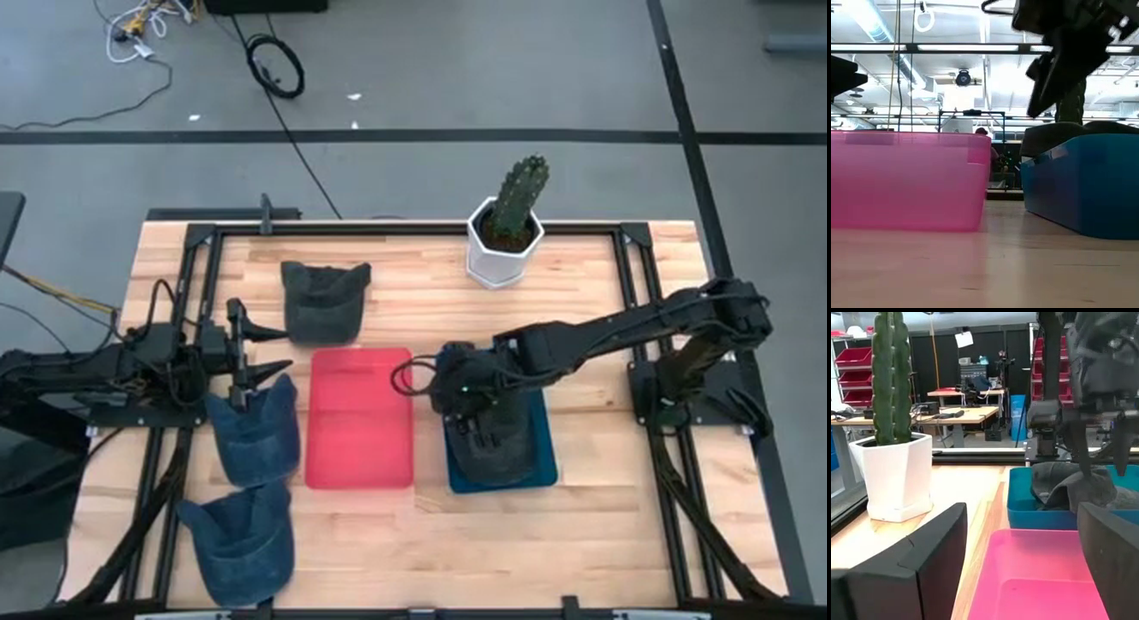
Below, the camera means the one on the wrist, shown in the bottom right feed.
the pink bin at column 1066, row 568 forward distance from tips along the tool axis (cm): 18.8
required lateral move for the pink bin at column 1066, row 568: right
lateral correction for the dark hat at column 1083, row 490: right
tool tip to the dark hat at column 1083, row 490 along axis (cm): 24.0
